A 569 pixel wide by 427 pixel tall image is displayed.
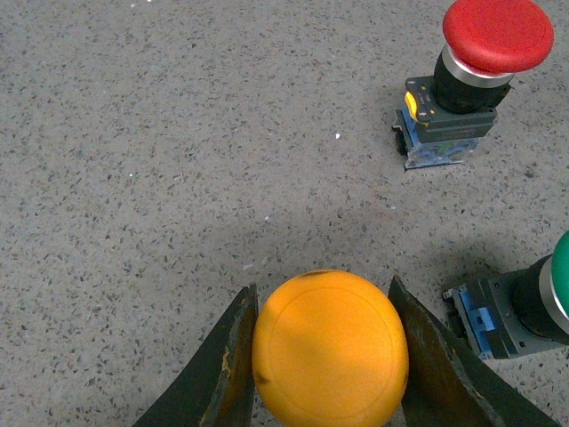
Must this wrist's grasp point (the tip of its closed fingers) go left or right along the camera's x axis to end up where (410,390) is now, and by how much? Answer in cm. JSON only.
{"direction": "right", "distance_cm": 2.1}

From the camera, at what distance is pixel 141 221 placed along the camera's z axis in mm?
175

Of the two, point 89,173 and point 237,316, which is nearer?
point 237,316

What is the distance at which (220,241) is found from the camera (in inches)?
6.72

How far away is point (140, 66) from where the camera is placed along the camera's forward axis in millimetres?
219

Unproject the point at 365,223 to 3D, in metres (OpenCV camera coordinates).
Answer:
(0.040, 0.002, 0.175)

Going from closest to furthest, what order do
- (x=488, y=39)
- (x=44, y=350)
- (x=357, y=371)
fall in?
1. (x=357, y=371)
2. (x=488, y=39)
3. (x=44, y=350)

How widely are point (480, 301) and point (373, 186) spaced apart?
0.249 feet

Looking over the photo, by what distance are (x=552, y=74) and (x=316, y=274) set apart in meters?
0.23

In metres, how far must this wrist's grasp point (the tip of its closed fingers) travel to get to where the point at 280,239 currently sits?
0.07

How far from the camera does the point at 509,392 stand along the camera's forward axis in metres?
0.06

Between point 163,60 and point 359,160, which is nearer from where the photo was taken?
point 359,160

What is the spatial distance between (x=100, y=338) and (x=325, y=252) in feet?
0.35

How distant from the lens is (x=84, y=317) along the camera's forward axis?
6.13 inches

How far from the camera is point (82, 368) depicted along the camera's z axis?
0.483 feet

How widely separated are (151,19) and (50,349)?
21.0 centimetres

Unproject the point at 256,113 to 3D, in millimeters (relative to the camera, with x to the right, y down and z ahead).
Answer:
(-16, -60, 203)

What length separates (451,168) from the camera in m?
0.19

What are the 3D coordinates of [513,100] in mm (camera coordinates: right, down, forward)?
(136, -70, 208)

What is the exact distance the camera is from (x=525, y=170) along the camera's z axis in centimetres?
18.8

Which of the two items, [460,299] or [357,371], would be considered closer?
[357,371]

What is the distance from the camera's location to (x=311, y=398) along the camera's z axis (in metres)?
0.07

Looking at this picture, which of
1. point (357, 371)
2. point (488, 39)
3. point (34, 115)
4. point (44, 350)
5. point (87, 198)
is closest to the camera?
point (357, 371)

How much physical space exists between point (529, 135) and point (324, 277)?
0.590 feet

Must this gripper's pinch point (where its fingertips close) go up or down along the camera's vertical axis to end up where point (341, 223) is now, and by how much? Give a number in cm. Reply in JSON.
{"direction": "up", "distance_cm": 1.9}

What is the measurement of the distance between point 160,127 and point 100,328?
0.11 meters

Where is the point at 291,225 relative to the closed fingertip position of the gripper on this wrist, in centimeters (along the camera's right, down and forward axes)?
(-0.5, -1.8, 7.3)
